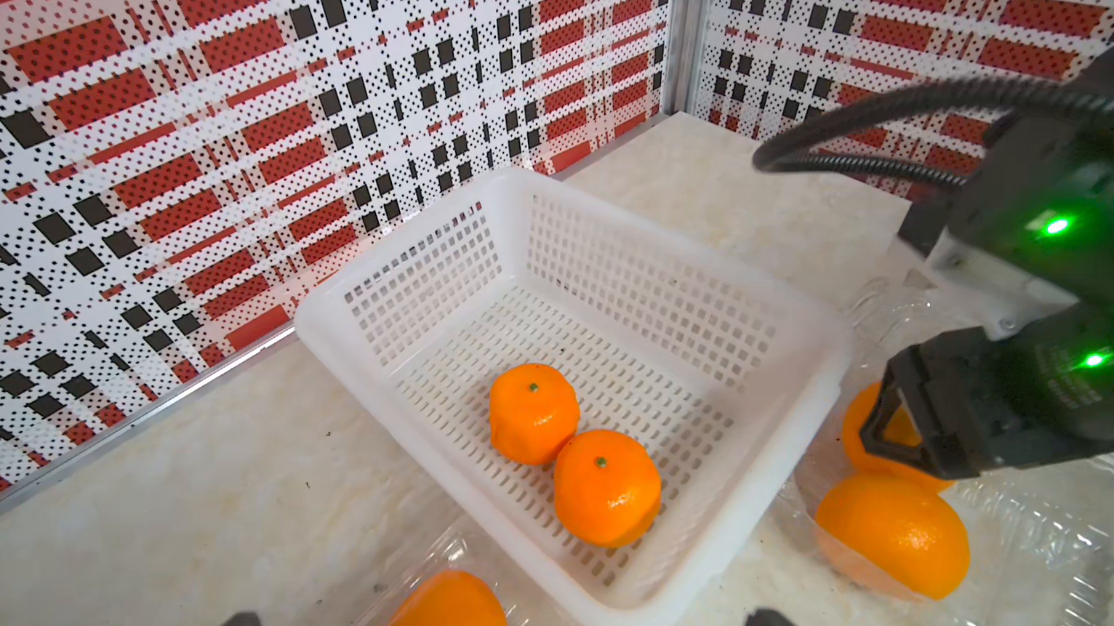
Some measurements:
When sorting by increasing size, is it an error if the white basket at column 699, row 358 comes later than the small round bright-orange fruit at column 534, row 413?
no
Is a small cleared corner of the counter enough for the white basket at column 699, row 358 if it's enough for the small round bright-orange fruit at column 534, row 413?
no
